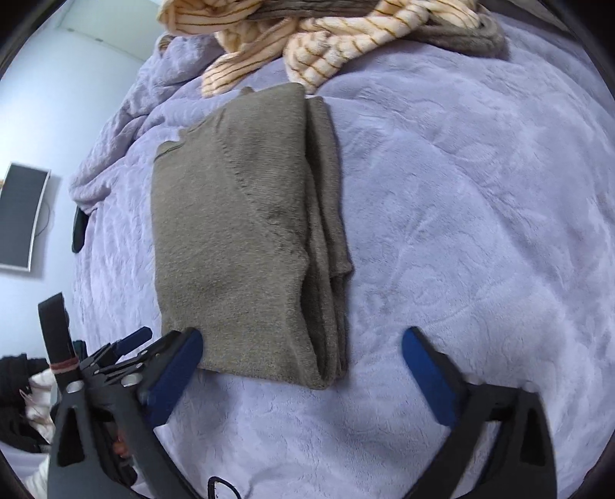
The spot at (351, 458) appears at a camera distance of 13.2 cm.
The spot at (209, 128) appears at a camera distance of 19.8 cm.
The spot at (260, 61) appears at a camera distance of 24.8 cm.
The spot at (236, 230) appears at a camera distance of 16.8 cm.
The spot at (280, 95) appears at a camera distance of 16.5 cm.
